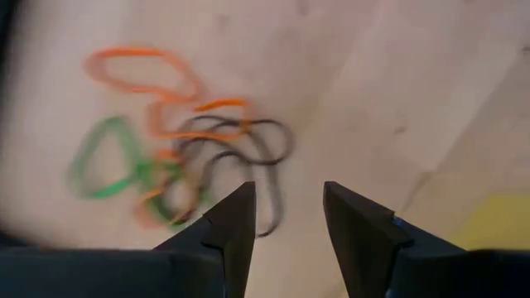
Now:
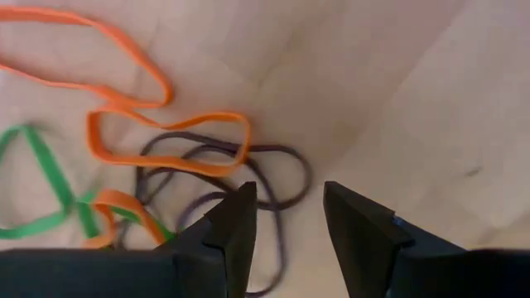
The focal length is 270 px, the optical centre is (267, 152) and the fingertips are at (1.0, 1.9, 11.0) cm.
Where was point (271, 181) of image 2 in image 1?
[265, 144]
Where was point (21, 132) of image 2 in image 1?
[113, 122]
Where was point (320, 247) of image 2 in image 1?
[307, 197]
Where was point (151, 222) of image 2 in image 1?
[189, 174]
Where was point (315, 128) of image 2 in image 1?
[289, 106]
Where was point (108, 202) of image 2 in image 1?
[163, 161]
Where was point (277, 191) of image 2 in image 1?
[270, 152]
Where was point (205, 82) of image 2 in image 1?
[220, 82]
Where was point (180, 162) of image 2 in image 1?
[207, 133]
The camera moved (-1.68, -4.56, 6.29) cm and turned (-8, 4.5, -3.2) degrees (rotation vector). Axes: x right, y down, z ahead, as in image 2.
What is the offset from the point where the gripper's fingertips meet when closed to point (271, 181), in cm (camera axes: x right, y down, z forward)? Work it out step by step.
Match in image 1: (265, 144)
Lens distortion: small
Without the rotation = (265, 144) rotated by (8, -4.5, 3.2) degrees = (245, 105)
Disparity in y = 105 - 181 = -76 px
Pixels from centre = 105 - 152 = -47 px
Depth = (focal length * move down - pixels from centre * move ahead) / disparity = (270 * (-4.56) - (-47) * 6.29) / (-76) = (-1231.2 - (-295.63)) / (-76) = -935.57 / (-76) = 12.3 cm
Right of the camera = (x - centre x) * depth / focal length = (271 - 267) * 12.3 / 270 = 0.2 cm
Down from the camera = (y - centre y) * depth / focal length = (181 - 152) * 12.3 / 270 = 1.3 cm
Offset = (right, down, depth) - fingertips = (0.2, 1.3, 12.3) - (1.0, 1.9, 11.0) = (-0.8, -0.6, 1.3) cm
Between the fingers? maybe
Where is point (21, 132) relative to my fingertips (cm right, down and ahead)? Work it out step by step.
Match in image 1: (113, 122)
Lens distortion: small
Without the rotation = (113, 122) rotated by (8, -4.5, 3.2) degrees = (82, 70)
Disparity in y = 70 - 132 = -62 px
Pixels from centre = 70 - 152 = -82 px
Depth = (focal length * move down - pixels from centre * move ahead) / disparity = (270 * (-4.56) - (-82) * 6.29) / (-62) = (-1231.2 - (-515.78)) / (-62) = -715.42 / (-62) = 11.5 cm
Right of the camera = (x - centre x) * depth / focal length = (21 - 267) * 11.5 / 270 = -10.5 cm
Down from the camera = (y - centre y) * depth / focal length = (132 - 152) * 11.5 / 270 = -0.9 cm
Offset = (right, down, depth) - fingertips = (-10.5, -0.9, 11.5) - (1.0, 1.9, 11.0) = (-11.5, -2.8, 0.5) cm
Between the fingers? no
